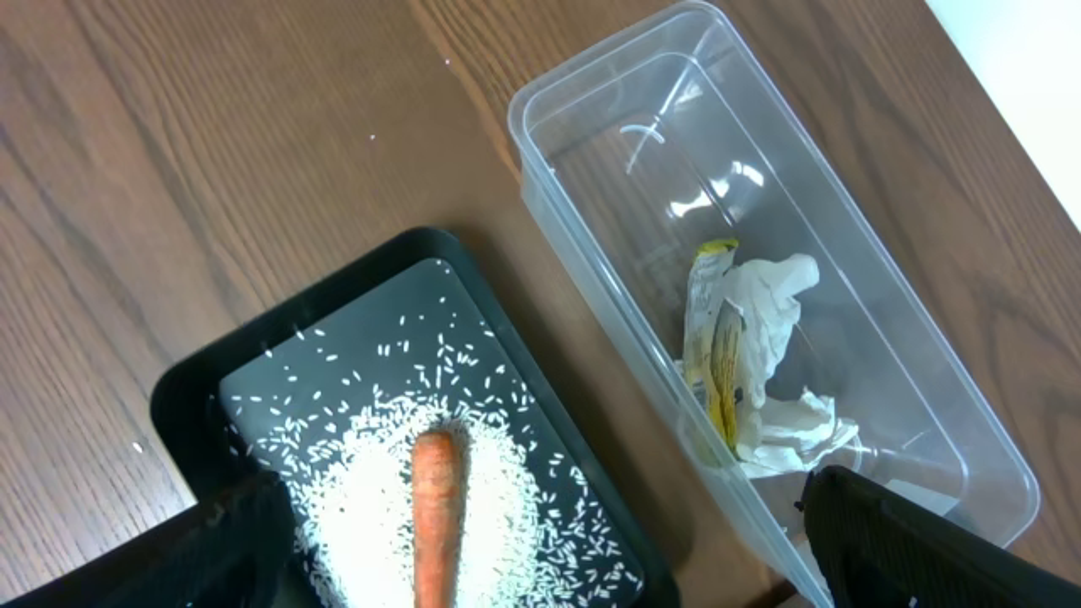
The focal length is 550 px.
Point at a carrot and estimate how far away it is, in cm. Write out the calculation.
Position in the image: (436, 524)
Edge pixels: (412, 516), (463, 516)
Size in pixels = 463 - 412 = 51 px
Real size ≈ 2.9 cm
Distance from the camera = focal length · real size / size in pixels = 550 · 2.9 / 51 = 31.3 cm
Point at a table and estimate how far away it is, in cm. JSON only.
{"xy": [152, 152], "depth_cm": 33.9}
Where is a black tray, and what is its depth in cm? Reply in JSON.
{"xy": [195, 397], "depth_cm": 31.5}
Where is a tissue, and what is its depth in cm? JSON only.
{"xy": [774, 296], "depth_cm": 32.5}
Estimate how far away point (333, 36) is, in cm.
36.2
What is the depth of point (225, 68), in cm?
35.1
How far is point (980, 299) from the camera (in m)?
0.40
